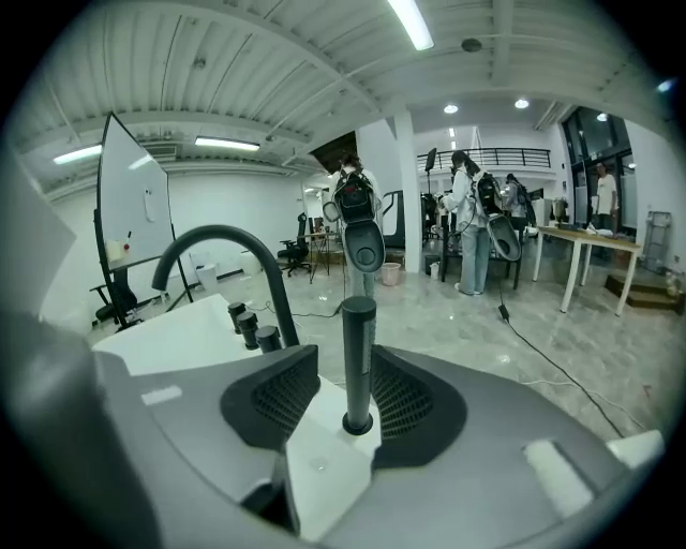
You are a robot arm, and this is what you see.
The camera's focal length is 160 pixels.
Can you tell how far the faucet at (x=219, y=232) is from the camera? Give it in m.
Approximately 0.218 m.

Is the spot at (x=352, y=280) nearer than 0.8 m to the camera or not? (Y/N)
N.

